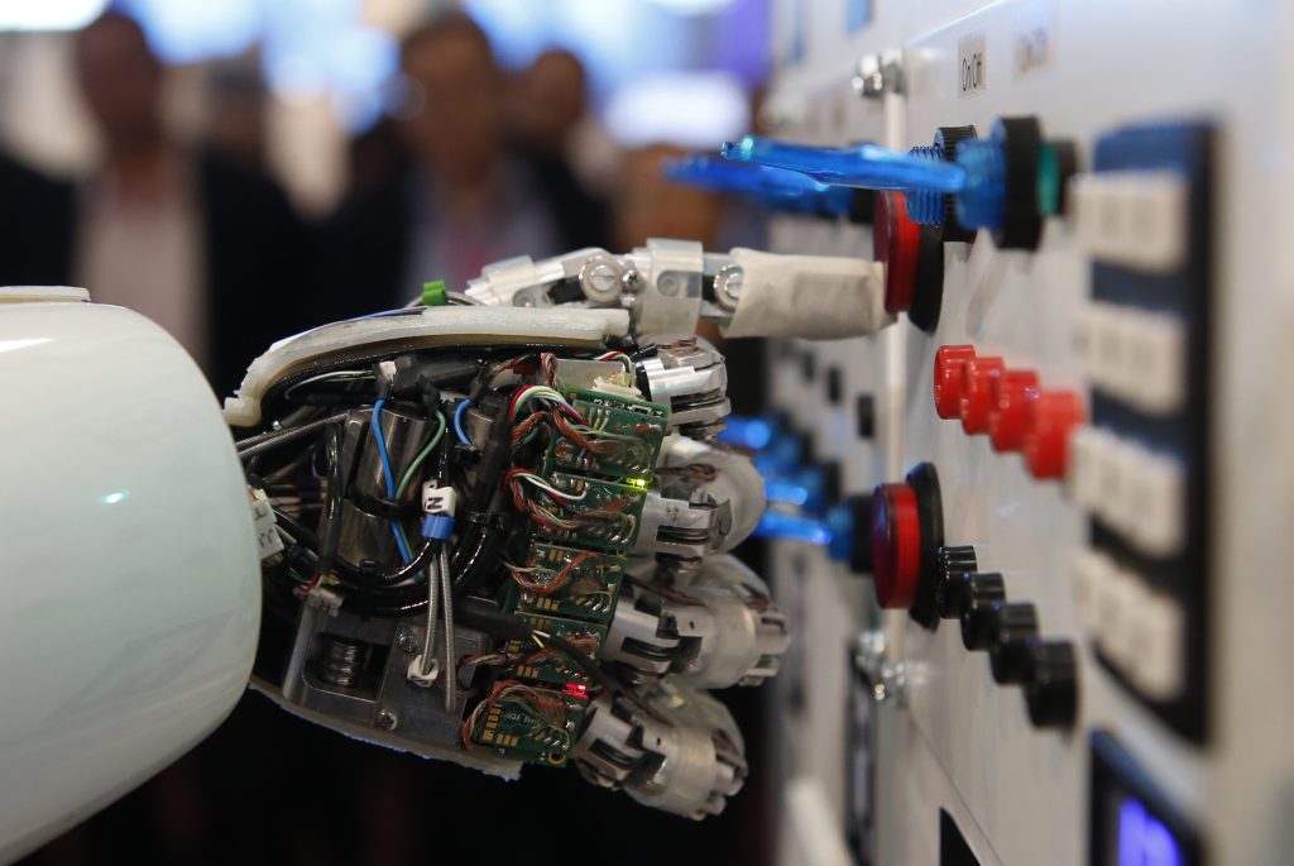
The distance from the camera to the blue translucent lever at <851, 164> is 410 mm.
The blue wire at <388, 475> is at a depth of 453 mm.
